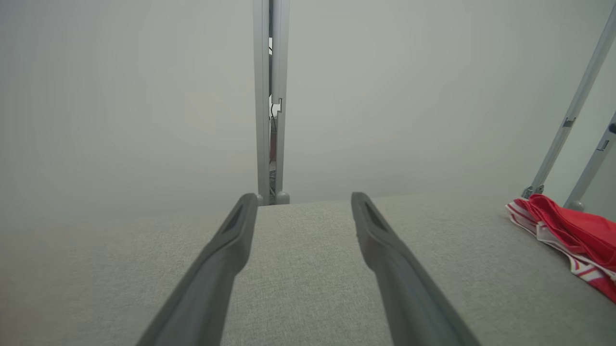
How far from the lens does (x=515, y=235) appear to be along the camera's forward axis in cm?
33.9

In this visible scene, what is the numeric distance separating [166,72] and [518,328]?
0.654 m

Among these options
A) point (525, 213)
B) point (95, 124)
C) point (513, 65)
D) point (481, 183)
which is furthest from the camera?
point (481, 183)

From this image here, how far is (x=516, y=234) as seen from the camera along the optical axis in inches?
13.45

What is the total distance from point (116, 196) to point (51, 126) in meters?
0.190

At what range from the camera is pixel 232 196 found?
0.630 meters

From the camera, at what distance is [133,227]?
12.05 inches

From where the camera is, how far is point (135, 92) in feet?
1.557

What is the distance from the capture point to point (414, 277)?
65mm

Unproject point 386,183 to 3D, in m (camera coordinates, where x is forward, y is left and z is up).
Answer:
(0.735, -0.246, -0.003)

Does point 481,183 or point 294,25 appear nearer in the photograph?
point 294,25

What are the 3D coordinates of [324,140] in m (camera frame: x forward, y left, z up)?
(0.629, -0.043, 0.111)

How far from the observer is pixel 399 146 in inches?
27.04

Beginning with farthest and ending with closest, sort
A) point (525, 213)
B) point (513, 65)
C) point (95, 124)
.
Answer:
1. point (513, 65)
2. point (95, 124)
3. point (525, 213)

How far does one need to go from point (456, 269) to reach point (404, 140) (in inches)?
19.16

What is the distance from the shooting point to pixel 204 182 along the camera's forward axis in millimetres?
595

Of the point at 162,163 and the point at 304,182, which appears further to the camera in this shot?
the point at 304,182

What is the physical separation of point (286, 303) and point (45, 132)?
62.3cm

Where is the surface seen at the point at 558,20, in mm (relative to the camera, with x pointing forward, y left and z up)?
(620, -719, 464)

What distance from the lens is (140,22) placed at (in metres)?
0.427

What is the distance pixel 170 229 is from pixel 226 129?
0.308m

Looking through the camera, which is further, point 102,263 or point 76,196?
point 76,196
